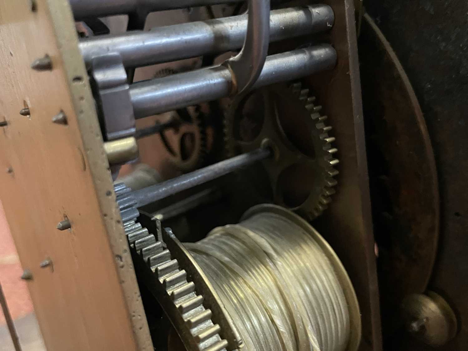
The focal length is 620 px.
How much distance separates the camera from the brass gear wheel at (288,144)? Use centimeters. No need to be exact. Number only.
20

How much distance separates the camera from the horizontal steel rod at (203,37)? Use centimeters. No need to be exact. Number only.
15

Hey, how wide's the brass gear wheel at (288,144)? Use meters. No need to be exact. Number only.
0.05

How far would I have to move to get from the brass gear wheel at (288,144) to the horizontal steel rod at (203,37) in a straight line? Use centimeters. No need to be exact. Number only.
6

